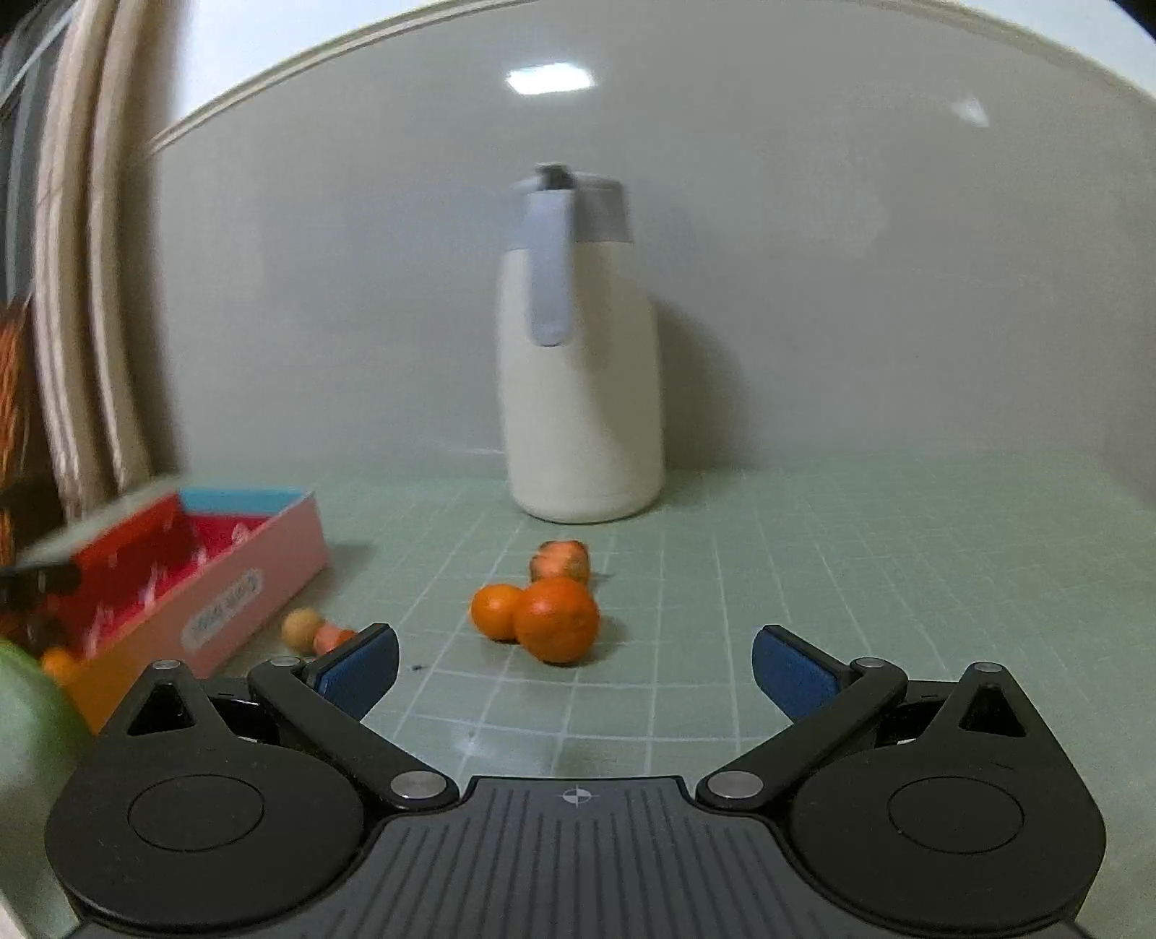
will need to grip the small orange fruit near (x=555, y=617), how wide is it
A: 0.4 cm
B: 0.9 cm
C: 1.9 cm
D: 4.1 cm
D
6.5 cm wide hole, the white jug near (x=571, y=271) pass or not
A: Yes
B: No
B
What's farther from the viewpoint: the white jug near (x=571, y=271) or the small orange fruit near (x=555, y=617)?
A: the white jug
B: the small orange fruit
A
Looking at this photo, what's the depth of the orange-red fruit near (x=560, y=559)?
A: 18.2 cm
B: 30.5 cm
B
